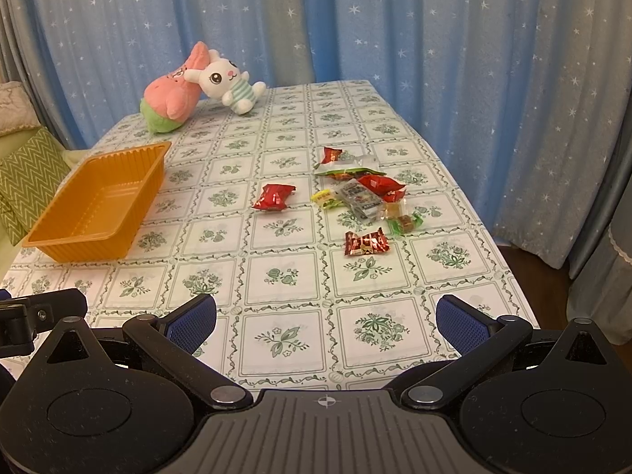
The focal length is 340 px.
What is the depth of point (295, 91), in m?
0.907
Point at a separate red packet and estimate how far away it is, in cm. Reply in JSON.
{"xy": [373, 243], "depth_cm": 41.0}
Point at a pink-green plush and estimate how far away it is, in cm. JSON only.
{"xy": [170, 98], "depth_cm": 68.9}
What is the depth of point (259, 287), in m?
0.381
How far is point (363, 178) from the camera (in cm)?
50.4
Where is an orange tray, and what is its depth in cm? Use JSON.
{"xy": [92, 220], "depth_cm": 51.0}
